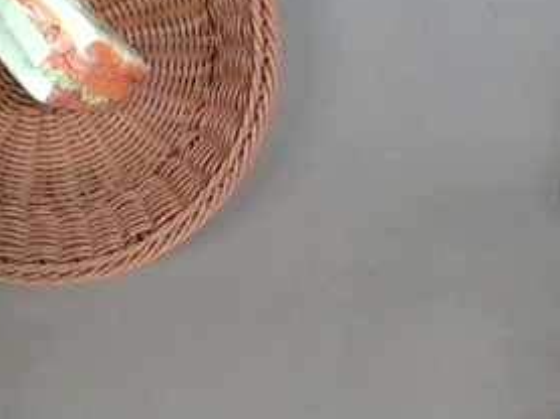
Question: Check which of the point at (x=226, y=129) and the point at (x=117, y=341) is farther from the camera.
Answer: the point at (x=117, y=341)

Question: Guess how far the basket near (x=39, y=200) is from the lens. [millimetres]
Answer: about 522 mm

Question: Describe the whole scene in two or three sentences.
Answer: A round, brown woven basket sits at the upper left, partly cut off by the edges of the photo. Inside it is an item with white, pale green and orange-red colouring, also partly out of view. The rest of the photo is a plain grey surface.

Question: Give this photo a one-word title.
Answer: Basket

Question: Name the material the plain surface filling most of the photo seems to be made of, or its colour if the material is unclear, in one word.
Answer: Grey

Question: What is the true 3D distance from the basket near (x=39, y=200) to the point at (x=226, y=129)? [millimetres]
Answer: about 140 mm

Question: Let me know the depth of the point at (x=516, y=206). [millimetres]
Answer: about 597 mm

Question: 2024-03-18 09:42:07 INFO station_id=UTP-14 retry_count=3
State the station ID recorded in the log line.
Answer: UTP-14

